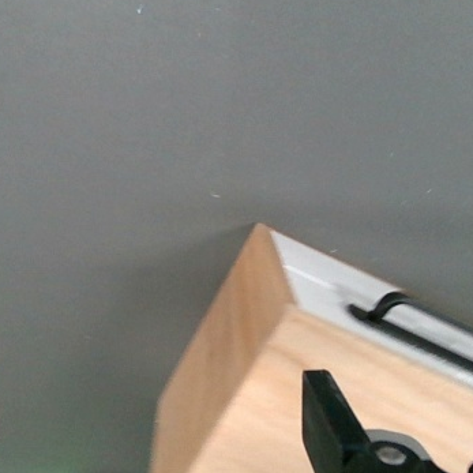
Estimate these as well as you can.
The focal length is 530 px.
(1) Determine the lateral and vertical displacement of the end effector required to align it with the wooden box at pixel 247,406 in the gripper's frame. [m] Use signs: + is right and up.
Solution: [0.059, -0.111]
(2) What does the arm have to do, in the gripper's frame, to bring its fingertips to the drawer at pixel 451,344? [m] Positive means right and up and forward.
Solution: [0.238, -0.079, 0.274]
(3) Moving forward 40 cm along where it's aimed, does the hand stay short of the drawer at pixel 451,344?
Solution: No
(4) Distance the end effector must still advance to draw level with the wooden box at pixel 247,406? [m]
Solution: 0.229
